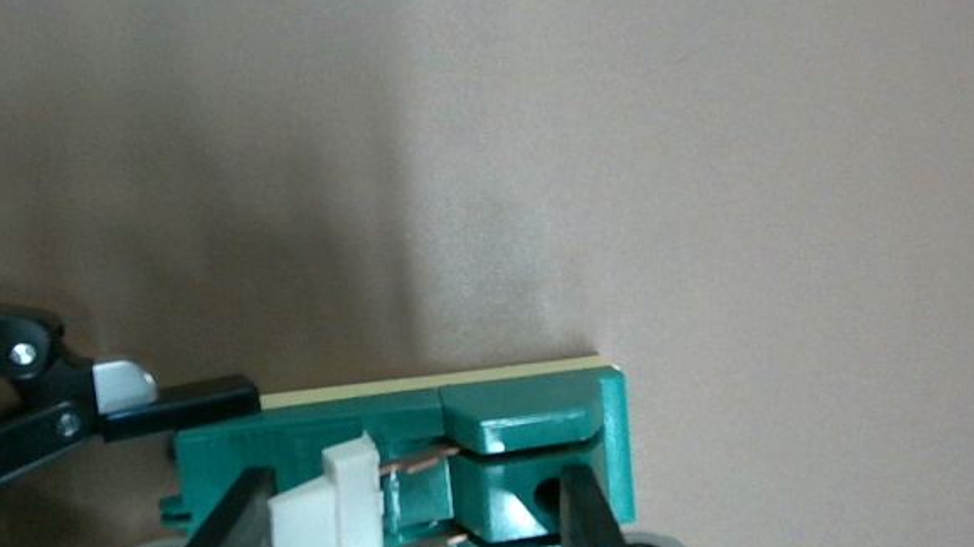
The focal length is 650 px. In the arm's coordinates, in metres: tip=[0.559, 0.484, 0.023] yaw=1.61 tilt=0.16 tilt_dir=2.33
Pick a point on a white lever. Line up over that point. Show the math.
White lever: at (328, 522)
Where the gripper would land: (416, 500)
Error right in the picture ≈ -0.021 m
Error up in the picture ≈ 0.003 m
Picture right, in the arm's axes = (cos(yaw), sin(yaw)) = (cos(1.61), sin(1.61)) = (-0.039, 0.999)
Picture up, in the arm's axes = (-sin(yaw), cos(yaw)) = (-0.999, -0.039)
Move = error right · picture right + error up · picture up = -0.021 · (-0.039, 0.999) + 0.003 · (-0.999, -0.039) = (-0.002, -0.021) m
Goal = tip + move = (0.559, 0.484) + (-0.002, -0.021) = (0.557, 0.463) m
Distance to move = √((-0.002)² + (-0.021)²) = 0.021 m
Lined up before the move (within 0.02 m)? 0.021 ≥ 0.02, so no
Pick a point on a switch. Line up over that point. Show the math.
Switch: at (532, 423)
Where the gripper would land: (416, 500)
Error right in the picture ≈ 0.027 m
Error up in the picture ≈ 0.022 m
Picture right, in the arm's axes = (cos(yaw), sin(yaw)) = (cos(1.61), sin(1.61)) = (-0.039, 0.999)
Picture up, in the arm's axes = (-sin(yaw), cos(yaw)) = (-0.999, -0.039)
Move = error right · picture right + error up · picture up = 0.027 · (-0.039, 0.999) + 0.022 · (-0.999, -0.039) = (-0.023, 0.026) m
Goal = tip + move = (0.559, 0.484) + (-0.023, 0.026) = (0.536, 0.510) m
Distance to move = √((-0.023)² + 0.026²) = 0.035 m
Lined up before the move (within 0.02 m)? 0.035 ≥ 0.02, so no
